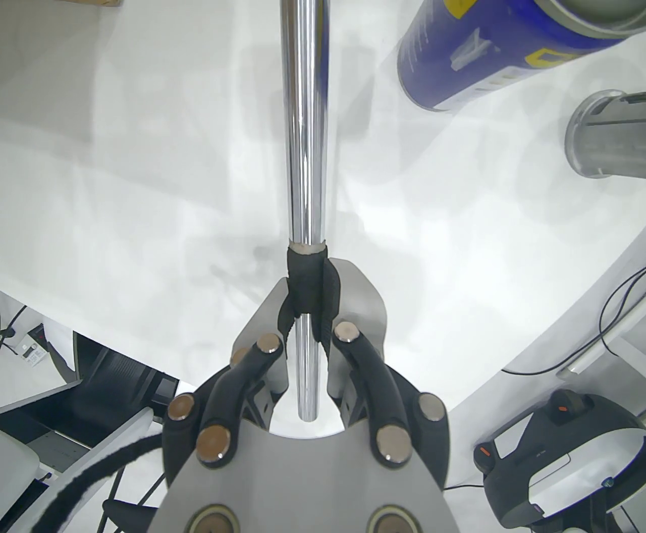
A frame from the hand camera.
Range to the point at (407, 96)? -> 12.0 cm, roughly.
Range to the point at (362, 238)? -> 15.6 cm, roughly.
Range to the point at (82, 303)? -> 20.3 cm, roughly.
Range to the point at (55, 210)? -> 17.1 cm, roughly.
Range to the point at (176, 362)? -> 21.9 cm, roughly.
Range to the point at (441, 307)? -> 16.9 cm, roughly.
